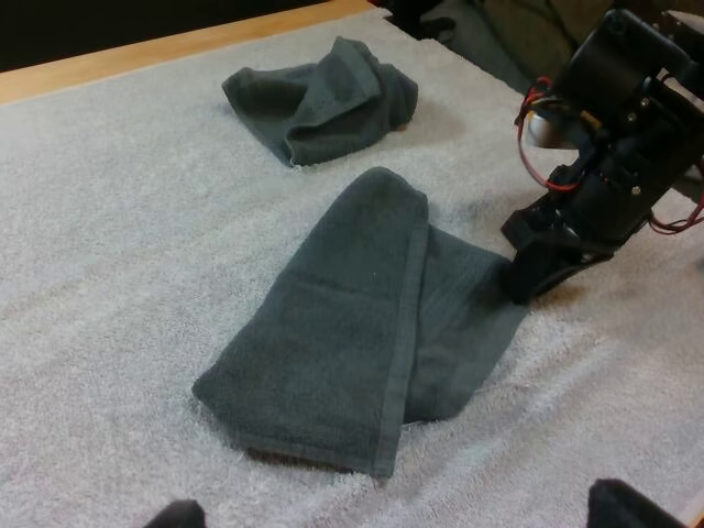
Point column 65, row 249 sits 0.502 metres from the camera.
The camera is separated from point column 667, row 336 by 0.517 metres.
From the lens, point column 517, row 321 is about 0.495 metres away.
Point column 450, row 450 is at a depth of 0.419 metres.
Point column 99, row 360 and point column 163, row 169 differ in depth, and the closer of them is point column 99, row 360.
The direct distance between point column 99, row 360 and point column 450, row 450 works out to 0.232 metres.
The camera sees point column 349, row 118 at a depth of 0.627 metres.
